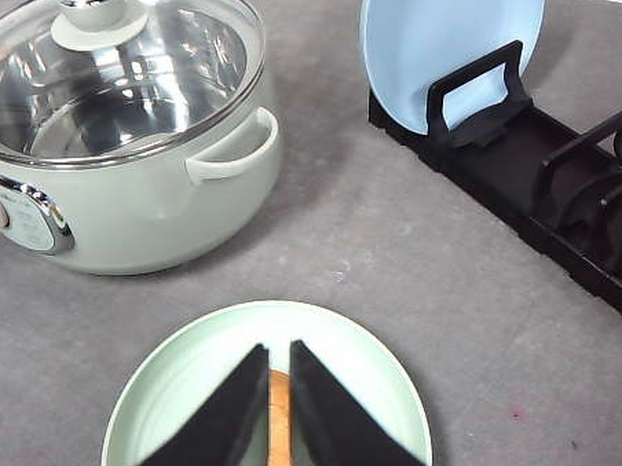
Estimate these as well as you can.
### Looking at this photo, would you say the surface at (x=494, y=462) is nearer to the camera than the surface at (x=258, y=422)? Yes or no?
no

### Camera distance of the surface at (x=46, y=403)? Use inches.
17 inches

### Which sits closer to the camera, the surface at (x=359, y=212) or the surface at (x=569, y=39), in this frame?
the surface at (x=359, y=212)

### How far into the scene is the surface at (x=614, y=371), counting from the camera? Use inches.
17 inches

### what depth is the surface at (x=145, y=360) at
Use inches.
18 inches

